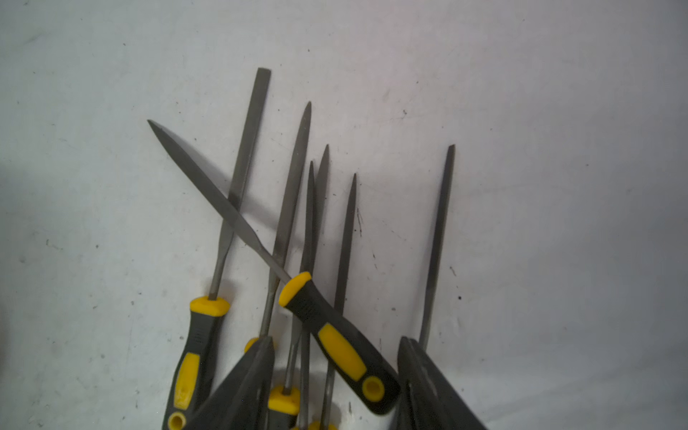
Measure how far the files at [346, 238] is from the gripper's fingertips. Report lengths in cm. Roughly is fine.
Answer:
5
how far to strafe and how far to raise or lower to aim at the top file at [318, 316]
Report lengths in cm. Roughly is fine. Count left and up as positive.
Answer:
[1, 1]
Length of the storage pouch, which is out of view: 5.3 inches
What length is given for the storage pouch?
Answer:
5.3 inches
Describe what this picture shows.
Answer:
Several slim hand files, with black and yellow handles where these can be seen, lie in an overlapping group on a pale, speckled surface, with dark gripper fingers at the bottom edge.
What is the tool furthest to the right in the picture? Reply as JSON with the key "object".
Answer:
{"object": "file"}
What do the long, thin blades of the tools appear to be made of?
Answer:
Grey metal, probably steel
